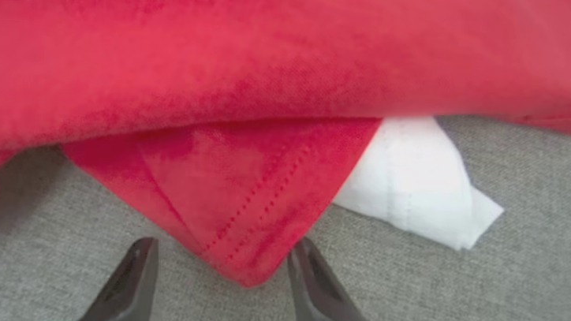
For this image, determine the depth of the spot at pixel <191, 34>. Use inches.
3.1 inches
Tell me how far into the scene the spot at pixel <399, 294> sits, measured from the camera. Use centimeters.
10.6 centimeters
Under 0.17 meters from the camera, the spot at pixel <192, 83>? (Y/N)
Y
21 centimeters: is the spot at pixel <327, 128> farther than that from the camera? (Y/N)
N
